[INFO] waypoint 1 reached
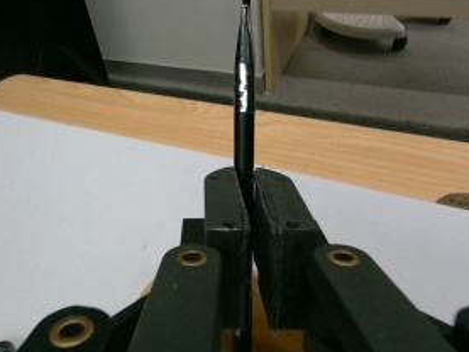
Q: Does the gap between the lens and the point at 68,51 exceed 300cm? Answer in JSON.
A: {"estimate": false}
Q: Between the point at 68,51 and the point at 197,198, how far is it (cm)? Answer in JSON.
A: {"estimate_cm": 134.1}
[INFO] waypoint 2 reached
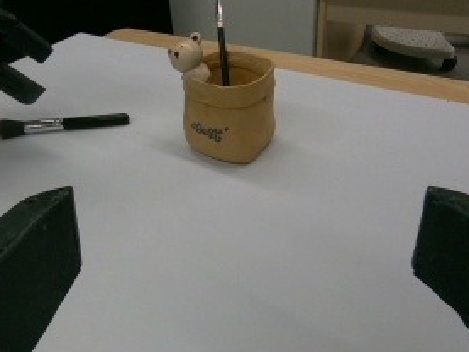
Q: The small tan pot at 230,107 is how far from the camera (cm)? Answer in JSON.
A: {"estimate_cm": 29.1}
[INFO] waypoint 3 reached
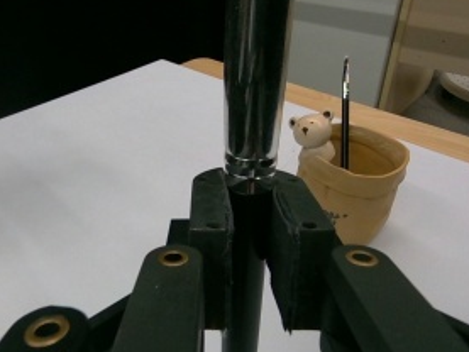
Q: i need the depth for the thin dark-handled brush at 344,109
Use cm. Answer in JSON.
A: {"estimate_cm": 30.5}
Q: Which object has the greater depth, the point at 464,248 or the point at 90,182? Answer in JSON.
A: {"estimate": "point at 90,182"}
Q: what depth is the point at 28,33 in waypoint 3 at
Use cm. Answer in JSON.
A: {"estimate_cm": 105.9}
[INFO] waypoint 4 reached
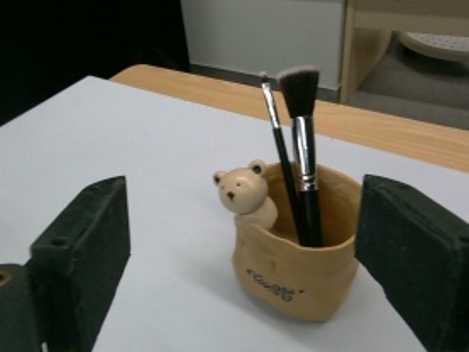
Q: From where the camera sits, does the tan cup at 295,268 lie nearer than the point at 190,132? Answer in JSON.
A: {"estimate": true}
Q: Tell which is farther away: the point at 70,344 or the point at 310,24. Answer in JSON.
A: {"estimate": "point at 310,24"}
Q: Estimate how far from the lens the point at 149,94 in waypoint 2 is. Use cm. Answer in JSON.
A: {"estimate_cm": 45.2}
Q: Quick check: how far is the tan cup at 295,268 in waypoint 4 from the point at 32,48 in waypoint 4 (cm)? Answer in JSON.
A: {"estimate_cm": 121.8}
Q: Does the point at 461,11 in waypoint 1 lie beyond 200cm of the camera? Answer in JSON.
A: {"estimate": false}
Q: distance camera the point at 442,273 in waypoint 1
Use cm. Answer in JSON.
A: {"estimate_cm": 21.4}
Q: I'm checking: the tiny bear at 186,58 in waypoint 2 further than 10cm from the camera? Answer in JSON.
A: {"estimate": true}
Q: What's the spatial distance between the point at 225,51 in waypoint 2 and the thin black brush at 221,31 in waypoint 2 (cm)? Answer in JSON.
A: {"estimate_cm": 1.9}
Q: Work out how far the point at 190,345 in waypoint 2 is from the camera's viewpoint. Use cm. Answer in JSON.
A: {"estimate_cm": 20.6}
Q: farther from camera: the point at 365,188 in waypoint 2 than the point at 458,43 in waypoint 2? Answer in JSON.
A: {"estimate": false}
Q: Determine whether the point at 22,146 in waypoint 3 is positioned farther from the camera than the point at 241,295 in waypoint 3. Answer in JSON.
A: {"estimate": true}
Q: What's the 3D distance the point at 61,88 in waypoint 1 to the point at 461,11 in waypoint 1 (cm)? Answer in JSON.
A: {"estimate_cm": 116.9}
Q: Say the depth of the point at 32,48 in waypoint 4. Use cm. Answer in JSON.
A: {"estimate_cm": 111.5}
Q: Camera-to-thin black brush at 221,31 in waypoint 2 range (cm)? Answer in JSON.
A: {"estimate_cm": 33.0}
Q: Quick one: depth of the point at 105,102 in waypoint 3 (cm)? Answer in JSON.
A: {"estimate_cm": 53.2}
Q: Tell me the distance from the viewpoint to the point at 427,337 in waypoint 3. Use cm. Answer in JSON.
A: {"estimate_cm": 5.1}
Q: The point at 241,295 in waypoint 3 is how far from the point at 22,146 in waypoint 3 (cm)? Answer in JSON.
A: {"estimate_cm": 43.6}
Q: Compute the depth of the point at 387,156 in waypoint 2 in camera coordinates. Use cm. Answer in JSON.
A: {"estimate_cm": 32.7}
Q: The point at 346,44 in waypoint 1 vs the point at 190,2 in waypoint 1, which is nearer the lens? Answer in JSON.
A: {"estimate": "point at 190,2 in waypoint 1"}
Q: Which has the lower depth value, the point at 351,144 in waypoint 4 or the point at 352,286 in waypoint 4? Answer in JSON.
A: {"estimate": "point at 352,286 in waypoint 4"}
